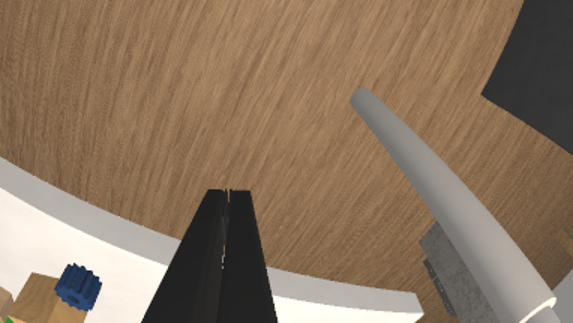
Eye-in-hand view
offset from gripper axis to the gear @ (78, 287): Left by 0.112 m / down by 0.093 m.
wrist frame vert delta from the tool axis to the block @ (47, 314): Down by 0.113 m.
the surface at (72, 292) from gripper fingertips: 0.148 m.
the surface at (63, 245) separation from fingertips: 0.144 m.
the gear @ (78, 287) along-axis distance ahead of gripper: 0.012 m.
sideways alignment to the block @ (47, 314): Left by 0.143 m.
